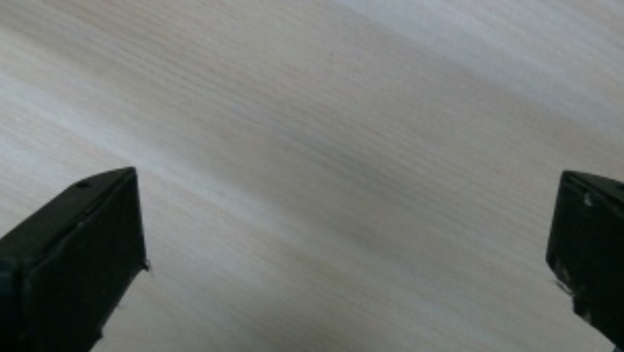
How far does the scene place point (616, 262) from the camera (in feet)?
0.250

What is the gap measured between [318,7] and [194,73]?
0.048 meters

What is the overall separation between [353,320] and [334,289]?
0.50 inches

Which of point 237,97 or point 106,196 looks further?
point 237,97

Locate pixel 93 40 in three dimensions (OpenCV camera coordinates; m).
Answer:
(-0.076, -0.047, 0.152)

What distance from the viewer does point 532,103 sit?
0.152 meters

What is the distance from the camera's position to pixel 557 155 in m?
0.153

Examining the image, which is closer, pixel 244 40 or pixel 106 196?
pixel 106 196

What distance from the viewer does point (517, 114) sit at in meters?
0.152

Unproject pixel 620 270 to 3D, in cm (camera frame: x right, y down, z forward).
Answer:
(5.1, 1.6, 7.5)

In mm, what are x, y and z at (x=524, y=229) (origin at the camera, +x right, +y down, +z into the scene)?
(73, 18, 155)

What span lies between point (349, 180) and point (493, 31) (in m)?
0.070

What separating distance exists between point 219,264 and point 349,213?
0.049 m

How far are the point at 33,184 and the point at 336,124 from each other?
0.109 m

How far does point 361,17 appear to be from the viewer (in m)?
0.151

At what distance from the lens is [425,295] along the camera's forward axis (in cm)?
15.8

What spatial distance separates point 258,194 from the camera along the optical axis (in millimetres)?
156

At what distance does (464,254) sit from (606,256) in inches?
3.13

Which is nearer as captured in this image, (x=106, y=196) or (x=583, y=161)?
(x=106, y=196)

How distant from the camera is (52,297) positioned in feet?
0.209

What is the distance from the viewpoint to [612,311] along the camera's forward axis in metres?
0.078
